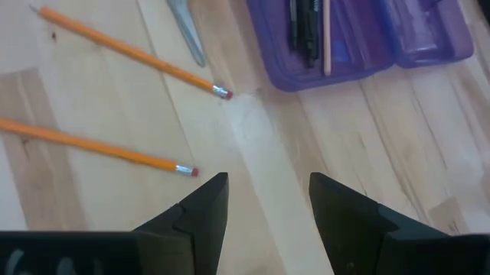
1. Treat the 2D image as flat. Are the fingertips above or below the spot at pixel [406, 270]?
above
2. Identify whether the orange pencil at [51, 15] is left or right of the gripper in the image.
left
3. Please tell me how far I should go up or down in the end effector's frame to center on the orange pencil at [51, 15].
8.2 centimeters up
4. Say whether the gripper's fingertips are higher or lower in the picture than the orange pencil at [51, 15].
lower
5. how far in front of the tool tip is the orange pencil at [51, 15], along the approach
about 14.2 centimeters
